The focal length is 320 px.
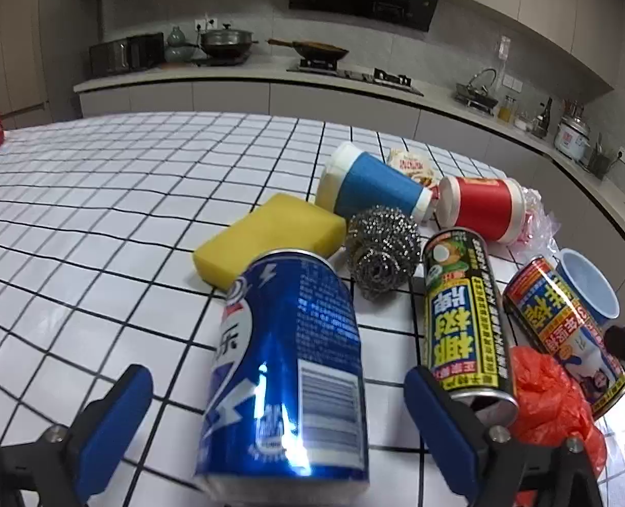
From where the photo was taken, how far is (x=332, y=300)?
128 mm

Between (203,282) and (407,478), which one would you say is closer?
(407,478)

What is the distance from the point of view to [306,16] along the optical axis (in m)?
1.590

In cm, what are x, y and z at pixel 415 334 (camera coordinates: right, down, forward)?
(6.9, 5.2, 19.3)

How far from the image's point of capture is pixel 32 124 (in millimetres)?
1350

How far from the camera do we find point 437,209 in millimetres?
286

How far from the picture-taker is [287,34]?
5.533ft

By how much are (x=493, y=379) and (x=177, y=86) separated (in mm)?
1852

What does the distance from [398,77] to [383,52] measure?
308 mm

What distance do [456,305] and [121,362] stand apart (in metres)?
0.187

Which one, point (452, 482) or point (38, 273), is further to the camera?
point (38, 273)

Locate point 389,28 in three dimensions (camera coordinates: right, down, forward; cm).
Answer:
(53.8, -144.9, 158.5)

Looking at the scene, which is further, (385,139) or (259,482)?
(385,139)

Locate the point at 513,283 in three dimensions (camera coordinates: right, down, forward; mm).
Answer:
(156, 19, 204)

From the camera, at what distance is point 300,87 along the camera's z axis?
1.430 metres

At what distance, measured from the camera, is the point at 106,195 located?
27.2 centimetres

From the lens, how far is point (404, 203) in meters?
0.231

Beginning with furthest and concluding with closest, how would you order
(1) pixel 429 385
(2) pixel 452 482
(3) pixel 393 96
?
(3) pixel 393 96
(1) pixel 429 385
(2) pixel 452 482

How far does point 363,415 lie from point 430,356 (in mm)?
62

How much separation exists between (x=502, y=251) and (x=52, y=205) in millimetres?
488

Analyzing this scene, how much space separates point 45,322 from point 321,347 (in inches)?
7.31

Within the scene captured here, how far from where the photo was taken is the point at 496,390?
109mm

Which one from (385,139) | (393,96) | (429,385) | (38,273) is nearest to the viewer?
(429,385)
